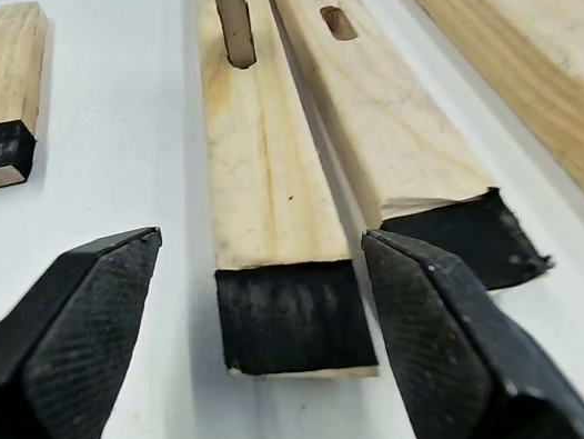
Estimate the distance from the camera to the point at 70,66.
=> 0.164 meters
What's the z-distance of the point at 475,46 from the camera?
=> 0.176 meters
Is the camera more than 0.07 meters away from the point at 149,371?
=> yes
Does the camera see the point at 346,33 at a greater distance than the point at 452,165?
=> yes
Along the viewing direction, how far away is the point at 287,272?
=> 0.095 meters
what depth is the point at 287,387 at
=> 0.097 meters
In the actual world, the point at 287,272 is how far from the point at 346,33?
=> 0.122 meters
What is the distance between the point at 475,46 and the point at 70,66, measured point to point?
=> 0.204 meters
